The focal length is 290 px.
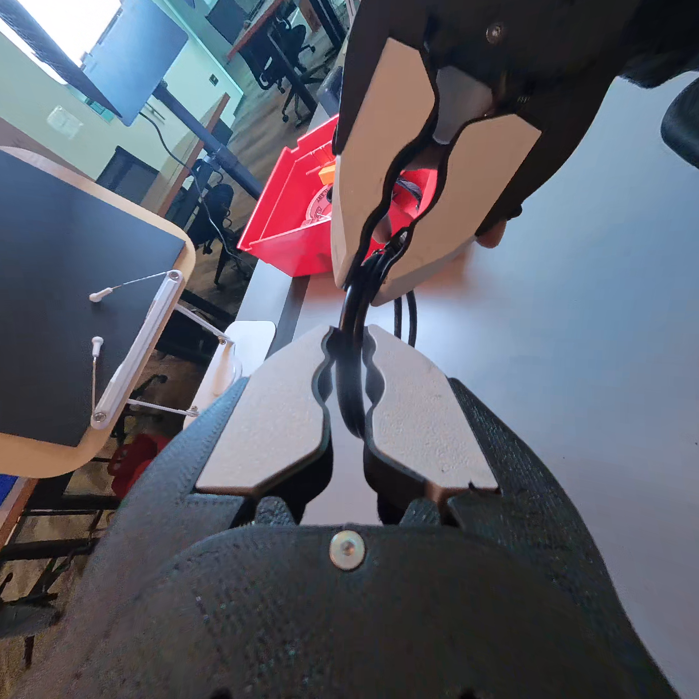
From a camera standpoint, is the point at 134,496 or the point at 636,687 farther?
the point at 134,496

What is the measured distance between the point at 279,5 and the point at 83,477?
4.207m

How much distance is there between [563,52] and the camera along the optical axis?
0.099m

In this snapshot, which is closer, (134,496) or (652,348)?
(134,496)

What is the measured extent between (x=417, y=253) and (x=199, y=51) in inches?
267.63

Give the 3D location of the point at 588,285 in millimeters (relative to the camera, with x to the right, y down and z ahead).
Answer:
(198, -53, 243)

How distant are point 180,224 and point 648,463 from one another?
6.756ft

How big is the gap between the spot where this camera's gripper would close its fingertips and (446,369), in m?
0.173

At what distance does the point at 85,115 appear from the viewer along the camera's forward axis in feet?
11.663

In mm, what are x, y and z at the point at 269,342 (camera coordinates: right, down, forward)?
(-130, -12, 478)

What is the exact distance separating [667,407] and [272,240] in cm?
41.9

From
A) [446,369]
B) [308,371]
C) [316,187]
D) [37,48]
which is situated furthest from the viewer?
[316,187]

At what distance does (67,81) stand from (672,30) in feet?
2.106

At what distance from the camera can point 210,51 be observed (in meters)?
4.726

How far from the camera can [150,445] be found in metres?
1.725

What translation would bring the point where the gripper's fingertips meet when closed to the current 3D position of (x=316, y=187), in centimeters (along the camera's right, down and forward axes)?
(-6.2, -29.8, 41.2)

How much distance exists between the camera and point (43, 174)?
1.145ft

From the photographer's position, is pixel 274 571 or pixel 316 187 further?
pixel 316 187

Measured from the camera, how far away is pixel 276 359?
10.3 centimetres

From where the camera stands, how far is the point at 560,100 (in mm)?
107

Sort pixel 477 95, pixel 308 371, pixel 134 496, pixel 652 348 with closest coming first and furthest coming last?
pixel 134 496
pixel 308 371
pixel 477 95
pixel 652 348

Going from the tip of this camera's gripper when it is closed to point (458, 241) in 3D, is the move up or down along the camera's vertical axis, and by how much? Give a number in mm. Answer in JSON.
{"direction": "up", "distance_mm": 37}

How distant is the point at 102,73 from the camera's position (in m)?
0.447

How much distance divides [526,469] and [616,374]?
0.678 ft

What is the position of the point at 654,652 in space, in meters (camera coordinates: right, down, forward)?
(0.161, 0.160, 0.155)

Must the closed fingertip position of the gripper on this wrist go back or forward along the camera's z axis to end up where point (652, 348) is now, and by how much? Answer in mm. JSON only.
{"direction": "forward", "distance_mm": 59}

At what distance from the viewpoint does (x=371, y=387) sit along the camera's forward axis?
0.101 m
